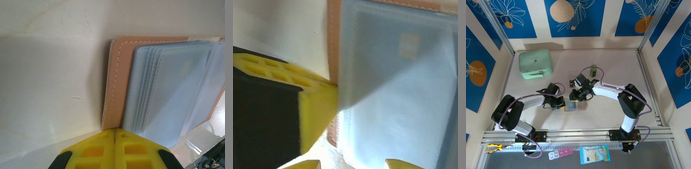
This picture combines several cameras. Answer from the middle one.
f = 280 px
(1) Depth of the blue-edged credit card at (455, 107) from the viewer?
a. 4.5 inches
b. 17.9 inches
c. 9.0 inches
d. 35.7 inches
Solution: a. 4.5 inches
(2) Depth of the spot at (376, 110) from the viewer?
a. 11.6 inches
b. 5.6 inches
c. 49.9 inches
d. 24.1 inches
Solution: b. 5.6 inches
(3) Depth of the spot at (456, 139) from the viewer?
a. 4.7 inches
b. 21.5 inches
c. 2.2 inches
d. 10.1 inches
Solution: a. 4.7 inches
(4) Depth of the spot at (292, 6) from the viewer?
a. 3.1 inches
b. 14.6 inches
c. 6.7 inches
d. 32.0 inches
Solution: c. 6.7 inches
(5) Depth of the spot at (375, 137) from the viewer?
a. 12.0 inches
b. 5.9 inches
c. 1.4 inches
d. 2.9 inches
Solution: b. 5.9 inches
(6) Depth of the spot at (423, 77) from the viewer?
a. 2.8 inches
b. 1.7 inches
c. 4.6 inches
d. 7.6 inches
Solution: c. 4.6 inches
